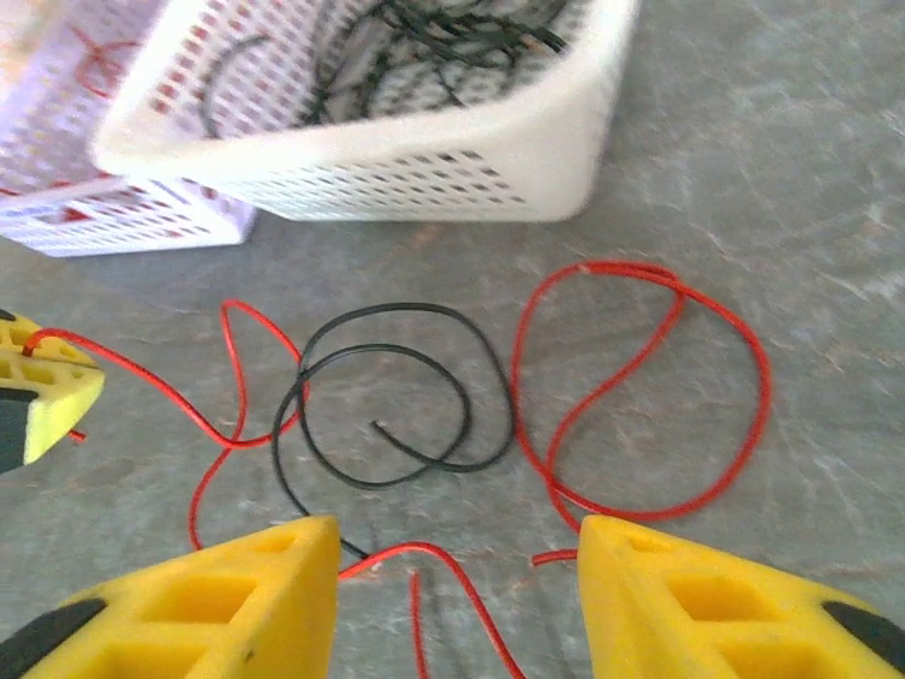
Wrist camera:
### What distance along the pointing axis separates the jaws from the white basket located at (x=516, y=156)? No need to be exact.
13cm

### in my own camera frame should I move up or down so I'm pointing straight at the white basket located at (x=516, y=156)
up

### how far left or right do the fingers have to go to be in line with the white basket located at (x=516, y=156)
No need to be exact.
2cm to the right

